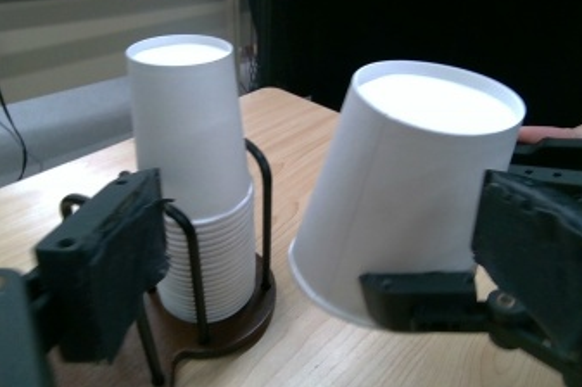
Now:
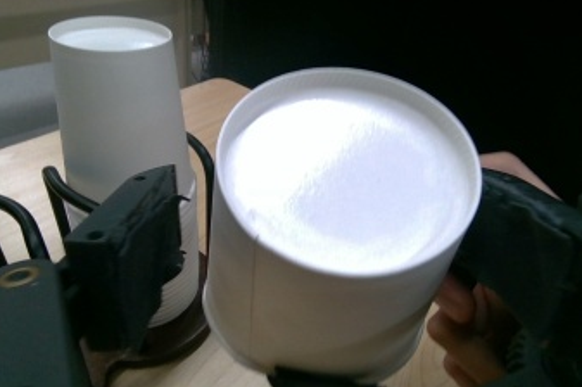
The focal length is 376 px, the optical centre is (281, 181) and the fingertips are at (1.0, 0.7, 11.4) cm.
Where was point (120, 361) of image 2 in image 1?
[185, 352]
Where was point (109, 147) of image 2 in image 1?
[178, 153]
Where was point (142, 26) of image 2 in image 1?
[205, 42]
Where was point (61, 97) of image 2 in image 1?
[136, 109]
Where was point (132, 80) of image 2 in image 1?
[198, 90]
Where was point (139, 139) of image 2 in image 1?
[203, 145]
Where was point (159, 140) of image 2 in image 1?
[221, 146]
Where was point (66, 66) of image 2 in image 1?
[142, 81]
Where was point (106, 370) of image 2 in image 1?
[173, 359]
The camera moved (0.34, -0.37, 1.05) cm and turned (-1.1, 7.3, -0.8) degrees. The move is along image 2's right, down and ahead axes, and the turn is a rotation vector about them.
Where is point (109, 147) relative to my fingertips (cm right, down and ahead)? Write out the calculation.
In image 1: (178, 153)
Lens distortion: small
With the camera's turn undone = (178, 153) rotated by (1.1, -7.3, 0.8) degrees = (125, 142)
Disparity in x = 125 - 109 = 16 px
Pixels from centre = 125 - 281 = -156 px
Depth = (focal length * move right - pixels from centre * move ahead) / disparity = (376 * 0.34 - (-156) * 1.05) / 16 = (127.84 - (-163.8)) / 16 = 291.64 / 16 = 18.2 cm
Right of the camera = (x - centre x) * depth / focal length = (109 - 281) * 18.2 / 376 = -8.3 cm
Down from the camera = (y - centre y) * depth / focal length = (147 - 181) * 18.2 / 376 = -1.6 cm
From the fingertips = (right, down, depth) - fingertips = (-8.3, -1.6, 18.2) - (1.0, 0.7, 11.4) = (-9.3, -2.3, 6.8) cm
Is that point where the fingertips would close? no
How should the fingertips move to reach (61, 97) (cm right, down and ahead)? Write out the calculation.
In image 1: (136, 109)
Lens distortion: small, but the shift is too small to rely on once the turn is undone
Depth ~ 17.3 cm
Right of the camera = (x - centre x) * depth / focal length = (61 - 281) * 17.3 / 376 = -10.1 cm
Down from the camera = (y - centre y) * depth / focal length = (97 - 181) * 17.3 / 376 = -3.9 cm
From the fingertips = (right, down, depth) - fingertips = (-10.1, -3.9, 17.3) - (1.0, 0.7, 11.4) = (-11.1, -4.6, 5.9) cm
Is that point where the fingertips would close? no
